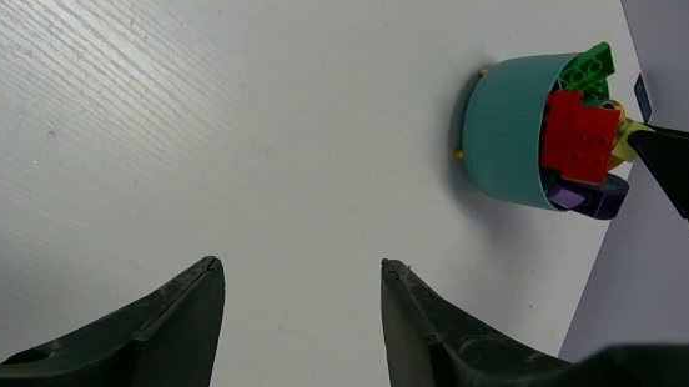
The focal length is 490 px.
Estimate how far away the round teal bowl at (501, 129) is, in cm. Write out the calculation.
True size ≈ 13.5 cm
Edge pixels: (507, 200), (523, 57)
Size in the image = sqrt((523 - 507)^2 + (200 - 57)^2) = 144 px
Distance from the camera = focal length * true size / size in the image = 490 * 13.5 / 144 = 45.9 cm
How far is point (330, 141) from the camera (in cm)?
39.2
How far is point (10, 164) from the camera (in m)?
0.26
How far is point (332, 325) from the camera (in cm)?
43.3
